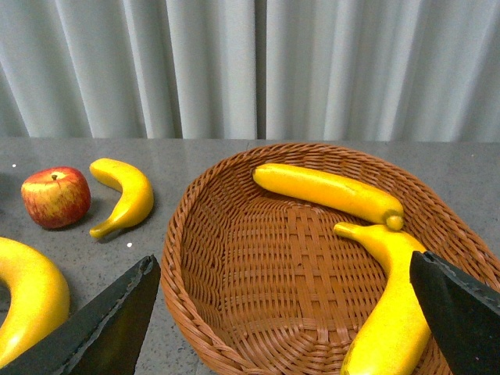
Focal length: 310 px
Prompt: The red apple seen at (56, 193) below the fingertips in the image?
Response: no

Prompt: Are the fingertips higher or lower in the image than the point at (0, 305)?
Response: higher

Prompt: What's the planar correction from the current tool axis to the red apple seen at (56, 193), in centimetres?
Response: left 23.4 cm; down 11.1 cm

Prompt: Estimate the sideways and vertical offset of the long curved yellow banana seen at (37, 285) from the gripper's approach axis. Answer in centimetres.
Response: left 18.4 cm; down 12.5 cm

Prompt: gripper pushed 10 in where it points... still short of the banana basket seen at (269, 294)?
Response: no

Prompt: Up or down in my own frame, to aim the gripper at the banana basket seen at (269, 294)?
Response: down

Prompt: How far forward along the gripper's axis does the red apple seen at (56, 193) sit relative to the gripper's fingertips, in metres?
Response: 0.232 m

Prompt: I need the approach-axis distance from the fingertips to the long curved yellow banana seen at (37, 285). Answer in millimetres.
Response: 104 mm

